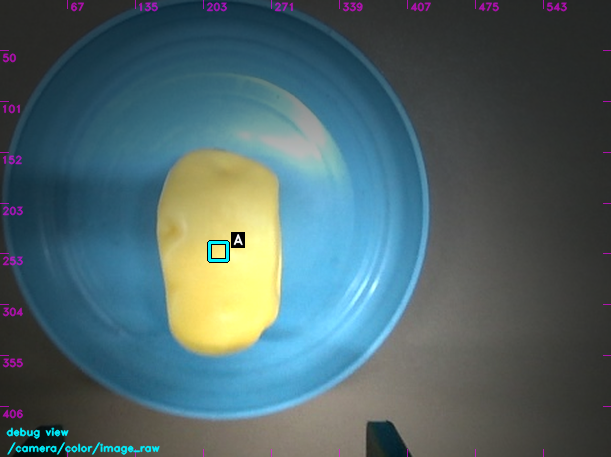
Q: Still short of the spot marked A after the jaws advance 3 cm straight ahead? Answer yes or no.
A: Yes.
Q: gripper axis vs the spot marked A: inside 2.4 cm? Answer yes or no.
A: No.
